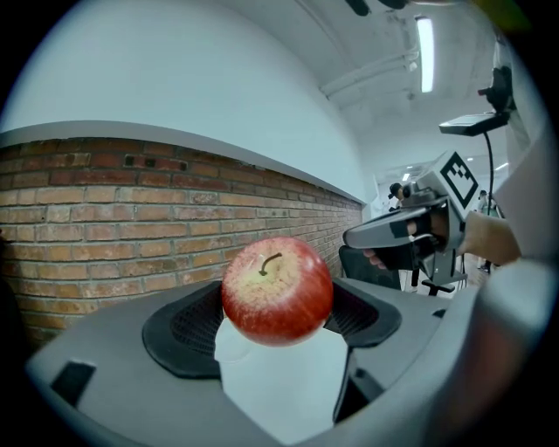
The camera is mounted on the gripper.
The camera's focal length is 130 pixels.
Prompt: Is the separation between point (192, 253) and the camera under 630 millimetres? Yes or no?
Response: yes

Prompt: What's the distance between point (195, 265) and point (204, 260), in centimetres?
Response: I'd say 4.0 centimetres.

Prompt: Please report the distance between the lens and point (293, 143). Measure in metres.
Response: About 0.628 metres.

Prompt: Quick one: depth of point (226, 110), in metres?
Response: It's about 0.360 metres away.

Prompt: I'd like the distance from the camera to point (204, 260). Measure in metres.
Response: Estimated at 0.438 metres.

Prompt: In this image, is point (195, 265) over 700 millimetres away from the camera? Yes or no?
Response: no

